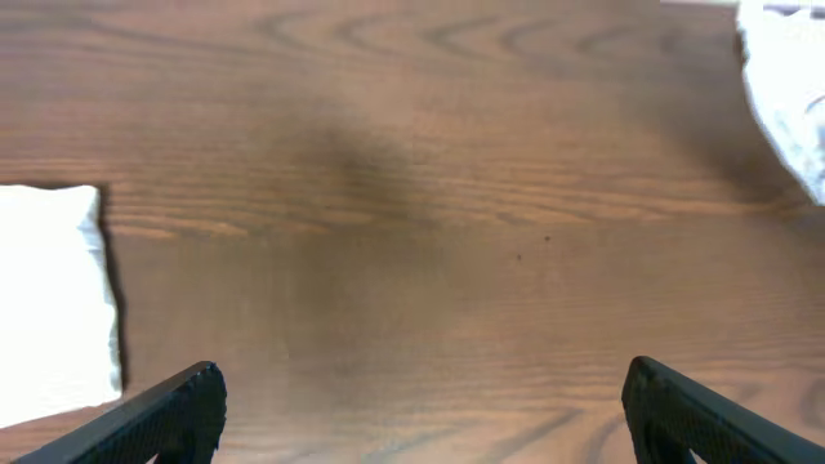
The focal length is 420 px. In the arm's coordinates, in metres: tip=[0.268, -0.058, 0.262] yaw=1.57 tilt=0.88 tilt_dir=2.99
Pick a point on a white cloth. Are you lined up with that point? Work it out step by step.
White cloth: pixel (58, 313)
Where the gripper would land, going straight down: (354, 402)
Offset right in the image: about -0.223 m
Offset up in the image: about 0.058 m
Image right, in the arm's axes = (cos(yaw), sin(yaw)) = (cos(1.57), sin(1.57)) = (0.001, 1.000)
Image up, in the arm's axes = (-sin(yaw), cos(yaw)) = (-1.000, 0.001)
Move = offset right * image right + offset up * image up = -0.223 * (0.001, 1.000) + 0.058 * (-1.000, 0.001) = (-0.058, -0.223) m
New position = tip + move = (0.268, -0.058) + (-0.058, -0.223) = (0.210, -0.281) m
Length of the move = sqrt((-0.058)^2 + (-0.223)^2) = 0.230 m
Lined up (within 0.02 m)? 0.230 >= 0.02, so no
